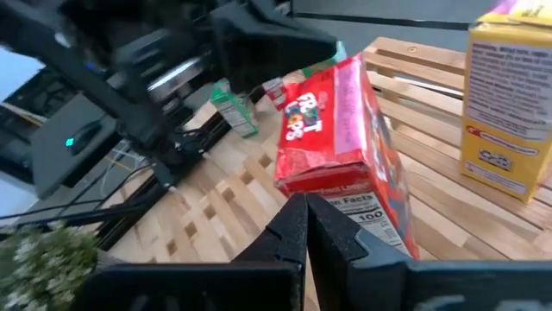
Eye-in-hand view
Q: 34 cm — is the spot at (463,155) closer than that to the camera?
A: yes
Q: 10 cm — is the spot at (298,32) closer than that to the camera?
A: no
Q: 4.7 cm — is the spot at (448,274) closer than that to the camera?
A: yes
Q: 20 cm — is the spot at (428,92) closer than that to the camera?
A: no
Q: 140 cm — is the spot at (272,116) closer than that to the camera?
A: yes
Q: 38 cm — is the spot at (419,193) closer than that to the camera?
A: yes
